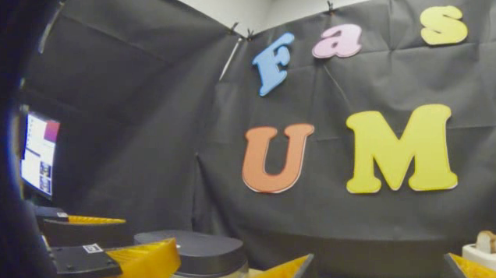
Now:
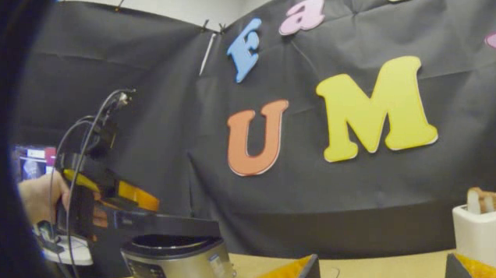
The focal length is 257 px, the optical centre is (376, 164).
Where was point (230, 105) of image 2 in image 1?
[250, 117]
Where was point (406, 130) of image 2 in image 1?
[430, 174]
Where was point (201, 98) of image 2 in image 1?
[219, 104]
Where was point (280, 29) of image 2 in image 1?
[313, 51]
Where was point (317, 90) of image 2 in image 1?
[347, 122]
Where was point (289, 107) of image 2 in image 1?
[315, 133]
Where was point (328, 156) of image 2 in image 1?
[351, 187]
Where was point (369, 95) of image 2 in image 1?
[398, 136]
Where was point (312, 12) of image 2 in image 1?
[348, 40]
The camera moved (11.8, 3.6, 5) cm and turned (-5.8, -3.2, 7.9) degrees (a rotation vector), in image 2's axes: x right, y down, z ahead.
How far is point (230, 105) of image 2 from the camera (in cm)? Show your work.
Same point in image 1: (250, 117)
Lens distortion: too large to triangulate
Depth by eye ≈ 99.3 cm
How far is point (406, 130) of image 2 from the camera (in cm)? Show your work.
Same point in image 1: (430, 174)
Lens distortion: too large to triangulate
Depth by eye ≈ 70.4 cm
